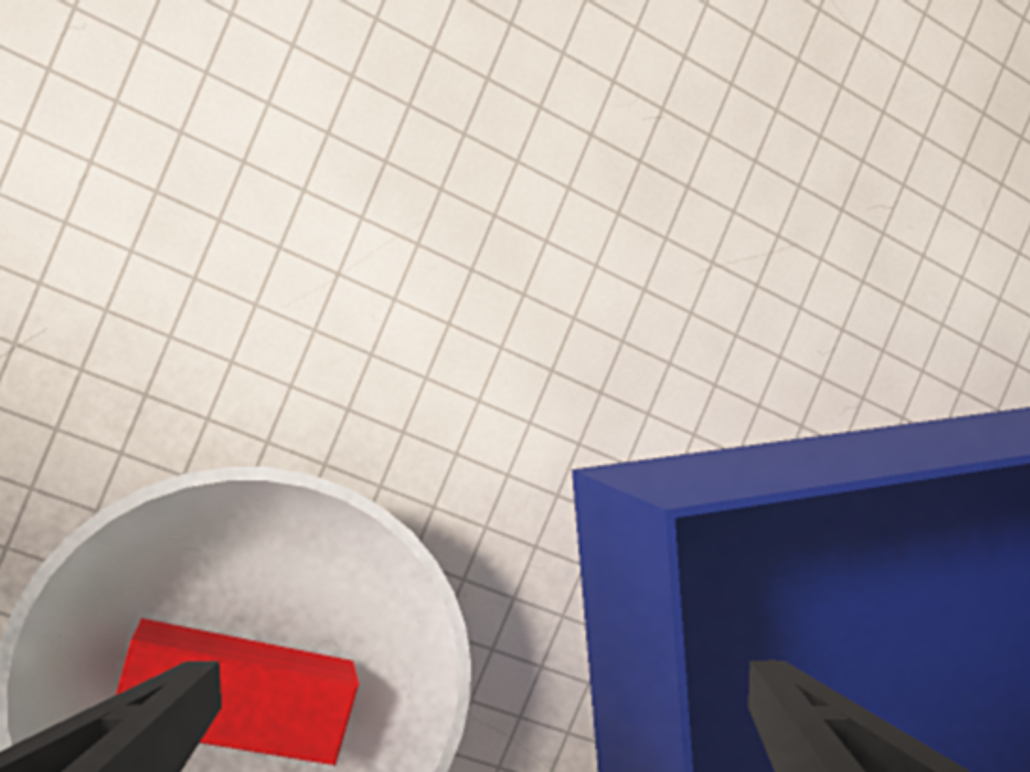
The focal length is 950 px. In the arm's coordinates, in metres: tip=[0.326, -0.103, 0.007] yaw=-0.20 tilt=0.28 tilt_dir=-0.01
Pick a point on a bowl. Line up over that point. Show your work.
Bowl: at (268, 590)
Spot straight below the gripper: (388, 528)
Offset right in the image ≈ -0.029 m
Offset up in the image ≈ -0.020 m
Image right, in the arm's axes = (cos(yaw), sin(yaw)) = (cos(-0.20), sin(-0.20)) = (0.980, -0.199)
Image up, in the arm's axes = (-sin(yaw), cos(yaw)) = (0.199, 0.980)
Move = offset right · image right + offset up · image up = -0.029 · (0.980, -0.199) + (-0.020) · (0.199, 0.980) = (-0.032, -0.014) m
Target = tip + move = (0.326, -0.103) + (-0.032, -0.014) = (0.294, -0.117) m
Distance to move = √((-0.032)² + (-0.014)²) = 0.035 m
Lined up before the move (within 0.02 m)? 0.035 ≥ 0.02, so no
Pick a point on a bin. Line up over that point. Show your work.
Bin: at (940, 629)
Spot straight below the gripper: (388, 528)
Offset right in the image ≈ 0.176 m
Offset up in the image ≈ -0.048 m
Image right, in the arm's axes = (cos(yaw), sin(yaw)) = (cos(-0.20), sin(-0.20)) = (0.980, -0.199)
Image up, in the arm's axes = (-sin(yaw), cos(yaw)) = (0.199, 0.980)
Move = offset right · image right + offset up · image up = 0.176 · (0.980, -0.199) + (-0.048) · (0.199, 0.980) = (0.163, -0.082) m
Target = tip + move = (0.326, -0.103) + (0.163, -0.082) = (0.489, -0.185) m
Distance to move = √(0.163² + (-0.082)²) = 0.182 m
Lined up before the move (within 0.02 m)? 0.182 ≥ 0.02, so no
